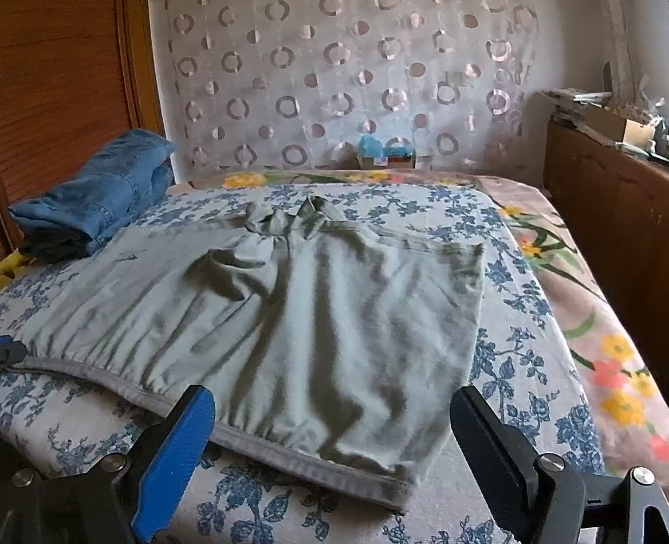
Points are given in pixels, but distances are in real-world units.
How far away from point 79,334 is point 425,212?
399 mm

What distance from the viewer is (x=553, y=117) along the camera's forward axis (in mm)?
1713

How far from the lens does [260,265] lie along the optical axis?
31.8cm

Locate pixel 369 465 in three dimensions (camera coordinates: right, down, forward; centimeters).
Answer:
(1.6, 8.8, 15.1)

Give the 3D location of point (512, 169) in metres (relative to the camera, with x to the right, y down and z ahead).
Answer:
(1.041, -0.623, 1.923)

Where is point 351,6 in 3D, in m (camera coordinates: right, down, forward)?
(0.104, -1.484, 1.638)

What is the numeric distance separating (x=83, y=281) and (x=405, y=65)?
195.8 cm

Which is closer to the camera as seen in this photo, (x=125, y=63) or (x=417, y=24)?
(x=125, y=63)

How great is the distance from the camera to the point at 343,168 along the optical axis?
6.996 feet

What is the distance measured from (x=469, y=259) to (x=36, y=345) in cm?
41.7

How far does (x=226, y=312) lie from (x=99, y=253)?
27.9cm

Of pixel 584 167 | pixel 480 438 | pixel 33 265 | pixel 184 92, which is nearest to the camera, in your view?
pixel 480 438

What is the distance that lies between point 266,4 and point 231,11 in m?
0.213

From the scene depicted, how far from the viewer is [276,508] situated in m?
0.140

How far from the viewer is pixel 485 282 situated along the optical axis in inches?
11.80

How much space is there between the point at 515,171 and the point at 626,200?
33.46 inches

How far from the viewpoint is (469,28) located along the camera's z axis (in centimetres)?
158.6

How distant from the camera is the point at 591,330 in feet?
1.802

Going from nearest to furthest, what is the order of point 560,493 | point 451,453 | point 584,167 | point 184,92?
1. point 560,493
2. point 451,453
3. point 584,167
4. point 184,92

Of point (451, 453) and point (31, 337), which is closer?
point (451, 453)

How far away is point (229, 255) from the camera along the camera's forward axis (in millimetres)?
323

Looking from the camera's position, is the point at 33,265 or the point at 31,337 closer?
the point at 31,337

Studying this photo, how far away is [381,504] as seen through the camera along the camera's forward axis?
13.2 cm
